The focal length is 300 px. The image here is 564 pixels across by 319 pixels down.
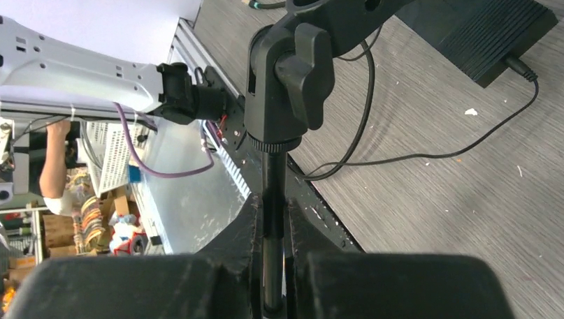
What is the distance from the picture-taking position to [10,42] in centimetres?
31.8

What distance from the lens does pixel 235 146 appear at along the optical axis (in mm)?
551

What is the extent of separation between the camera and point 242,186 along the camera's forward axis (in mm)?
543

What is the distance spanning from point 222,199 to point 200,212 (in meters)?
0.099

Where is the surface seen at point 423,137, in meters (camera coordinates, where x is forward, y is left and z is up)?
(0.312, -0.146, 0.023)

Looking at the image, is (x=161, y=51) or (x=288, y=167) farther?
(x=161, y=51)

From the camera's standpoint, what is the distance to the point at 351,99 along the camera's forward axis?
14.81 inches

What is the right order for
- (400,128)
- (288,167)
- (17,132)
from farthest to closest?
(17,132) → (288,167) → (400,128)

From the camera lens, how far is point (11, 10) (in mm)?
572

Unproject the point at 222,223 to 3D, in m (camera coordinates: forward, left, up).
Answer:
(0.596, 0.117, -0.126)

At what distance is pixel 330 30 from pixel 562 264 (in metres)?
0.268

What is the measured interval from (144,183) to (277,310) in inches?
36.78

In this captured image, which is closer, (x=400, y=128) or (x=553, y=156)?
(x=553, y=156)

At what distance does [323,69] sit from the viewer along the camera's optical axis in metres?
0.097

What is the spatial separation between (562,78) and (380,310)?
0.300m

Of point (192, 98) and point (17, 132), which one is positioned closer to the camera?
point (192, 98)

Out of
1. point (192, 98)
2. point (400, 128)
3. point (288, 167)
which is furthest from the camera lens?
point (192, 98)

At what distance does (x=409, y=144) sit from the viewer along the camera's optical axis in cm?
32.2

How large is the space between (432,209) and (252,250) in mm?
279

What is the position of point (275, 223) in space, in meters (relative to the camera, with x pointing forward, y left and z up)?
(0.099, 0.002, -0.021)

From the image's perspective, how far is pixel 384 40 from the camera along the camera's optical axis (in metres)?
0.343

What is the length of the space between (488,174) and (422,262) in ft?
0.951

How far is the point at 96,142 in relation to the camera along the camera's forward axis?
110.2 cm
